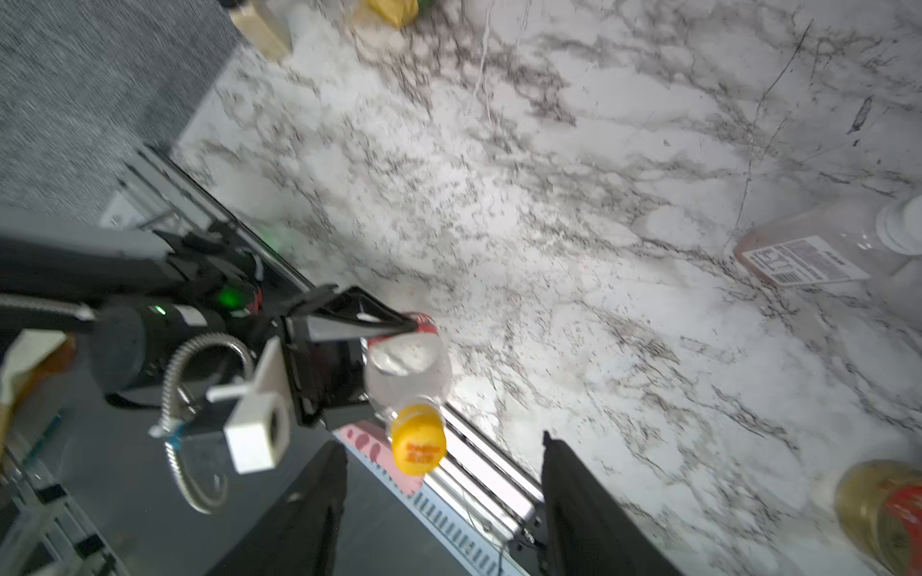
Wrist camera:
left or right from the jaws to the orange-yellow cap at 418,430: left
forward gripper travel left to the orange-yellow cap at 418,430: 7 cm
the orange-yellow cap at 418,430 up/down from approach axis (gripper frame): down by 7 cm
